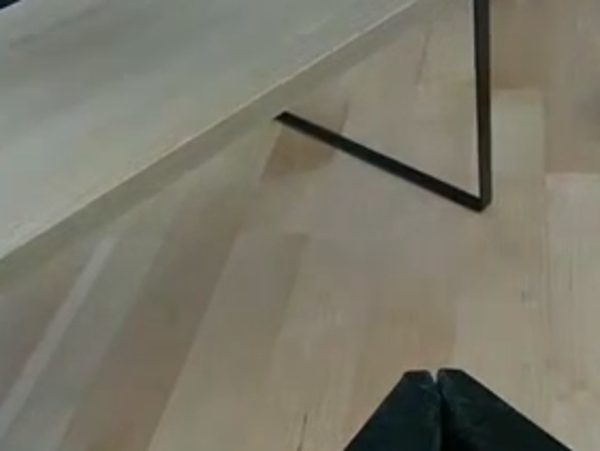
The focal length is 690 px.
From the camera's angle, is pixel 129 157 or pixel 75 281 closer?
pixel 129 157

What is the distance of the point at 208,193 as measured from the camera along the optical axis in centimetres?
51.6

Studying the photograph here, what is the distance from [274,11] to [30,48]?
11.7 cm

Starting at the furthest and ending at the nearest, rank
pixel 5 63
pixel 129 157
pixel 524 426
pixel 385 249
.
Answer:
pixel 385 249, pixel 5 63, pixel 129 157, pixel 524 426

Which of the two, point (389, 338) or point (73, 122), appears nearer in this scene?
point (73, 122)

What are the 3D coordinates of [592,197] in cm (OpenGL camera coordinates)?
(18.8, 1.8, -43.2)

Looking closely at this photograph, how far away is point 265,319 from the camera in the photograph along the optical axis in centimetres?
40.0

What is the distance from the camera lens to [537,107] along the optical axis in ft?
1.728

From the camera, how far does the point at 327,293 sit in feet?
1.342

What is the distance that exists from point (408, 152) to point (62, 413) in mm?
294

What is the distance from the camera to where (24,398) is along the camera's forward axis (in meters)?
0.382

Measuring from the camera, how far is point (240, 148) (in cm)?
55.6

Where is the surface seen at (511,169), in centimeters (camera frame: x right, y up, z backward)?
(14.7, 3.8, -47.3)

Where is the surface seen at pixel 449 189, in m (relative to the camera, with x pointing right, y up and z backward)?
(0.101, 0.024, -0.463)

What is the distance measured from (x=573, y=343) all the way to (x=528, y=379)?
33 mm

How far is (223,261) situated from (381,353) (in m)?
0.139

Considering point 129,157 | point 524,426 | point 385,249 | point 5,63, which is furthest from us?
point 385,249

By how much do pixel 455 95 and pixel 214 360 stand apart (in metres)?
0.308

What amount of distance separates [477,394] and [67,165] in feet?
0.670

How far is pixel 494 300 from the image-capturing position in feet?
1.224

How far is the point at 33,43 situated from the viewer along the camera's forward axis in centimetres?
34.8

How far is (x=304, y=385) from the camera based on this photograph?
350mm

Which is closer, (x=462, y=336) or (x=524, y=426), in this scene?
(x=524, y=426)
